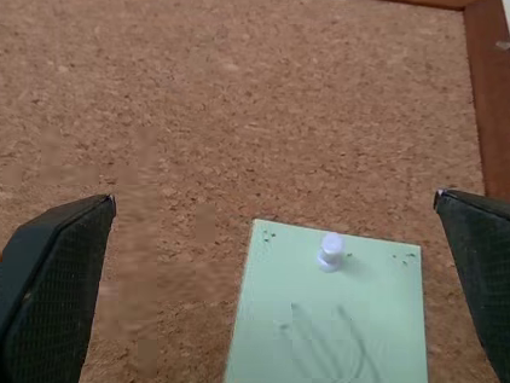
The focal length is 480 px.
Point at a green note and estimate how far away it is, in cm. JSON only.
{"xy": [329, 365], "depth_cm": 12.1}
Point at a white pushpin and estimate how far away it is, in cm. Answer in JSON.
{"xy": [331, 251], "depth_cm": 13.4}
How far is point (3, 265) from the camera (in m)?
0.07
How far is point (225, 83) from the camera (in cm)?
18.3
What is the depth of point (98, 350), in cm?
12.2
